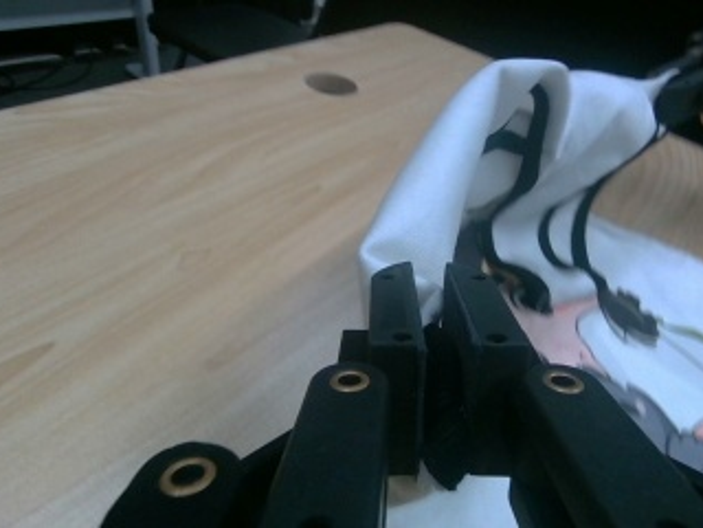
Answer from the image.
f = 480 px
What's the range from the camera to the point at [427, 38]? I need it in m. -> 0.602 m.
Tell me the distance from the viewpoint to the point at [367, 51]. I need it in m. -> 0.528 m.
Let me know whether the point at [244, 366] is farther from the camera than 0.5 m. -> No.
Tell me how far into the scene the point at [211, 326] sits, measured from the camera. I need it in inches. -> 8.8 in.
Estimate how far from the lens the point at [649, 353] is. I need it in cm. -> 24.7 cm.
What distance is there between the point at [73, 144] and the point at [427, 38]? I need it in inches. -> 17.7 in.
